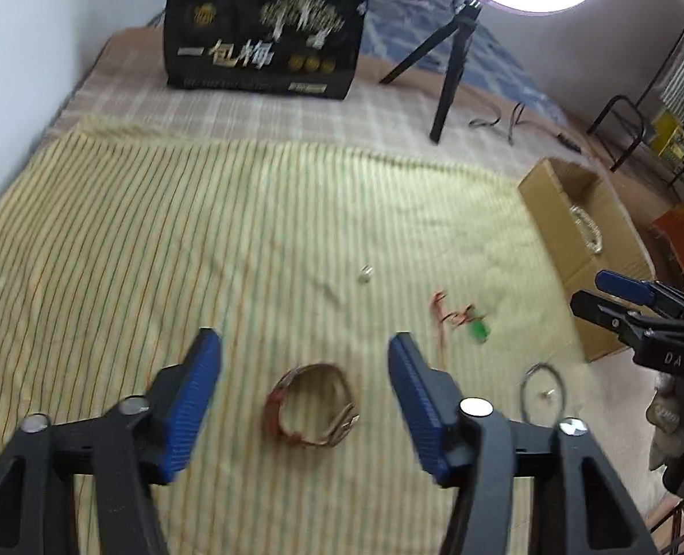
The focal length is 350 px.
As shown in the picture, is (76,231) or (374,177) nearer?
(76,231)

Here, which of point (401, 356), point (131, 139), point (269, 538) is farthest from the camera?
point (131, 139)

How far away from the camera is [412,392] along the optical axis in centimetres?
9.1

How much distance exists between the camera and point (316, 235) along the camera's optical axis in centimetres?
30.3

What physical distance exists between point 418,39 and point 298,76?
52.3cm

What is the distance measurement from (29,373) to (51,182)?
181 millimetres

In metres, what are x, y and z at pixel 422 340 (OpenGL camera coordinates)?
(0.067, -0.052, -0.285)

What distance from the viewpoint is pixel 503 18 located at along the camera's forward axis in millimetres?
1296

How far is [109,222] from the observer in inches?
9.57

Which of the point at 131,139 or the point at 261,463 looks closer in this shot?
the point at 261,463

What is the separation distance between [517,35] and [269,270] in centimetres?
194.5

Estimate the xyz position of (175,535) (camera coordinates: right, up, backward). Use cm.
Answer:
(-9.9, -17.0, -16.3)

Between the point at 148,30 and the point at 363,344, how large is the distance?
1.778 feet

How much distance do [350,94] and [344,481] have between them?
447 mm

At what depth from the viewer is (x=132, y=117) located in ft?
1.015

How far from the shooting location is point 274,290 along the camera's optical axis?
0.875 feet

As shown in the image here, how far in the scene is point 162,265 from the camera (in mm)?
245

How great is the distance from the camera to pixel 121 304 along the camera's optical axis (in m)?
0.221

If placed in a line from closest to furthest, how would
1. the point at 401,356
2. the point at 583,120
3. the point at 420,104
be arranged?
the point at 401,356
the point at 420,104
the point at 583,120

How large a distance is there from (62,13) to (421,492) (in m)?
0.591

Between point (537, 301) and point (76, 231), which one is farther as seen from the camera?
point (537, 301)

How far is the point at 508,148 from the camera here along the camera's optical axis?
0.494 meters

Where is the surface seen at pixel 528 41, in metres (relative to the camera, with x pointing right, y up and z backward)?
(1.056, 1.224, -1.396)
